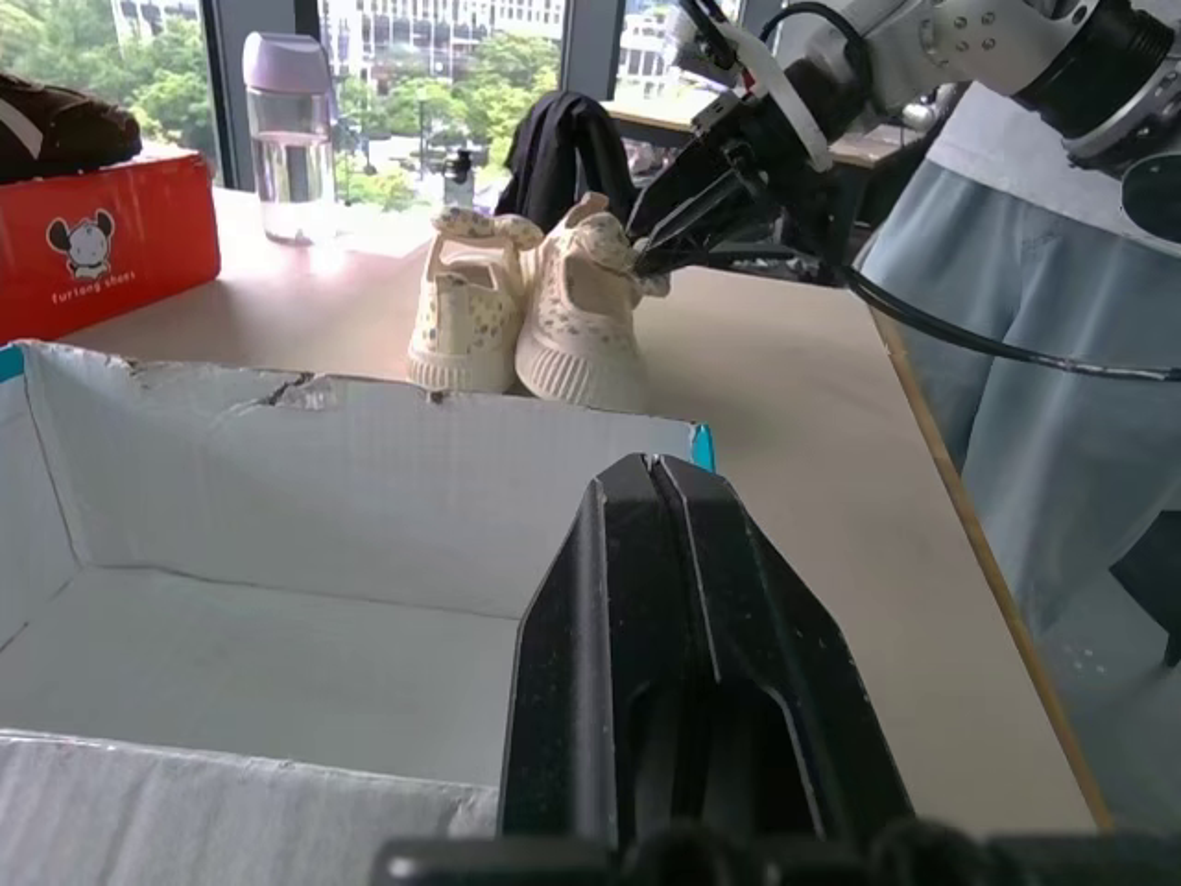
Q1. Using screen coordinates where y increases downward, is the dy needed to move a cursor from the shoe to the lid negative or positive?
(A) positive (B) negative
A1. (B)

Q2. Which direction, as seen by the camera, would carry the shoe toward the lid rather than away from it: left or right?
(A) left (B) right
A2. (A)

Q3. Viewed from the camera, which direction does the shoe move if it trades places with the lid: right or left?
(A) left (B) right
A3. (A)

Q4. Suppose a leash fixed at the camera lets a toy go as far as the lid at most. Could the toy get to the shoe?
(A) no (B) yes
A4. (B)

